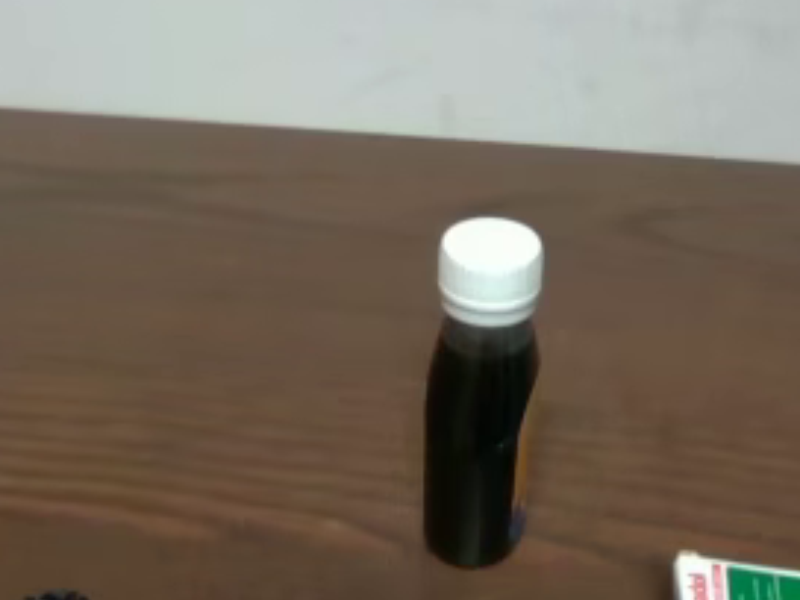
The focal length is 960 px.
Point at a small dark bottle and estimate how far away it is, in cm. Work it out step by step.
Location: (483, 372)
Edges: (427, 387), (530, 397)
Size in pixels = sqrt((530 - 427)**2 + (397 - 387)**2) = 103 px
Actual size ~ 3.1 cm
Depth = focal length * actual size / size in pixels = 960 * 3.1 / 103 = 28.9 cm
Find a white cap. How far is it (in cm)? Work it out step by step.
Location: (483, 275)
Edges: (491, 219), (491, 325)
Size in pixels = 325 - 219 = 106 px
Actual size ~ 3.1 cm
Depth = focal length * actual size / size in pixels = 960 * 3.1 / 106 = 28.1 cm
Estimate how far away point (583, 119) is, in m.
0.614
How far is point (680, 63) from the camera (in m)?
0.591
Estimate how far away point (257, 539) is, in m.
0.324
